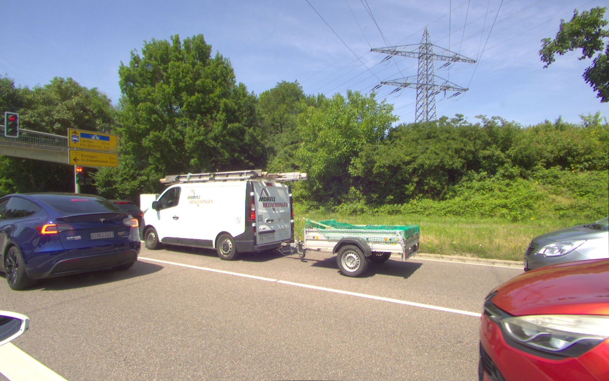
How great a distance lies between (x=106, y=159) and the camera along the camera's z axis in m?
22.4

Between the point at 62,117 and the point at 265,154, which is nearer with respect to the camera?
the point at 265,154

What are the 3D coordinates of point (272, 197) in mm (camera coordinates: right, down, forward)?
(-824, 23, 7979)

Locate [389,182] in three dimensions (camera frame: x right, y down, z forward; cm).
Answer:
(494, -76, 1806)

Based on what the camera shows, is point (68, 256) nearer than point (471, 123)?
Yes

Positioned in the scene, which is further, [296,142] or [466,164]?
[296,142]

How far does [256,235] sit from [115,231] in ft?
9.35

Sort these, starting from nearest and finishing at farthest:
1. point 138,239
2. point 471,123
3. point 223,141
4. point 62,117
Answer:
point 138,239, point 471,123, point 223,141, point 62,117

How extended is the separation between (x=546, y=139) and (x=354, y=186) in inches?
447

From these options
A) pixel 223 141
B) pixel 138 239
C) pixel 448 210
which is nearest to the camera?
pixel 138 239

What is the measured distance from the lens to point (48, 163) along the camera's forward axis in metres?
34.6

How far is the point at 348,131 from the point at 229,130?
32.2 feet

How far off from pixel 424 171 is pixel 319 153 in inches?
253

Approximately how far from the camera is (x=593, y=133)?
19.2 metres

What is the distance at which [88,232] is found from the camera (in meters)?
5.36

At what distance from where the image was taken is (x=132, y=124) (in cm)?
2484

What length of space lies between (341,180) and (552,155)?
1205cm

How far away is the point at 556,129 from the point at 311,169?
15636 mm

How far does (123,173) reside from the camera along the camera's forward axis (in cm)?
3015

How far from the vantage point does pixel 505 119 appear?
58.0 feet

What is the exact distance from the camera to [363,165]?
17.6m

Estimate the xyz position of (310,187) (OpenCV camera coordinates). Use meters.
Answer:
(0.42, -0.66, 23.06)

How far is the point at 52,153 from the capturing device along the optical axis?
2924 centimetres
